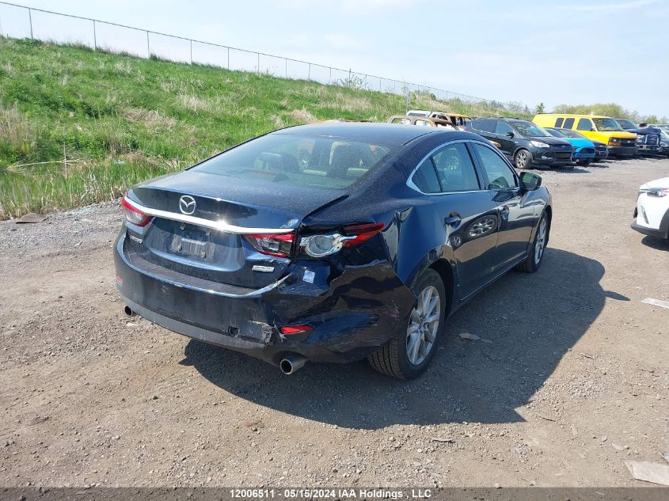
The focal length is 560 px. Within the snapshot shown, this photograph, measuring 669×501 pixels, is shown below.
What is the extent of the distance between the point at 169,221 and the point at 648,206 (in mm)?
7185

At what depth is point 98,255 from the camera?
20.6 ft

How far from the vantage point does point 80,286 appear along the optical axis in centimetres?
522

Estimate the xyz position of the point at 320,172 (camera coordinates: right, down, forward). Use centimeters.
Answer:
(-10, -54, 383)

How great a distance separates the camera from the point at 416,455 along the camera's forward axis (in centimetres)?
307

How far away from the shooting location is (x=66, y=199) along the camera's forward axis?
28.3 feet

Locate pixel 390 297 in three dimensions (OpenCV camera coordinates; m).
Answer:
(0.34, 0.29, 3.38)

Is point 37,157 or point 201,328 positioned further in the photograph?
point 37,157

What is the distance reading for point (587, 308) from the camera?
5.53 m

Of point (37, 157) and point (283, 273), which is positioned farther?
point (37, 157)

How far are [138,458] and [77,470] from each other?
291mm

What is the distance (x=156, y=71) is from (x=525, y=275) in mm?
27446

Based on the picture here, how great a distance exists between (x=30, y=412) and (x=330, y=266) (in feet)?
6.45

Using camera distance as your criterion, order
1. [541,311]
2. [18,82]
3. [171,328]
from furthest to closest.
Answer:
[18,82] > [541,311] > [171,328]

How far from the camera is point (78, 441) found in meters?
3.03

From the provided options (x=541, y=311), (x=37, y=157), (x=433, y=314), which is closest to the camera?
(x=433, y=314)

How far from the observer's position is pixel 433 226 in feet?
12.6

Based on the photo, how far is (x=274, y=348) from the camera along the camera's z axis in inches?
123

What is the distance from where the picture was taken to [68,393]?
347 centimetres

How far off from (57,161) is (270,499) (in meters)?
12.5

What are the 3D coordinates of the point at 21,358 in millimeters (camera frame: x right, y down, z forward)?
(-2166, 751, 3846)

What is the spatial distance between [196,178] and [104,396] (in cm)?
150

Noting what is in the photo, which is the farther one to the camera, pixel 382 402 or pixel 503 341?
pixel 503 341
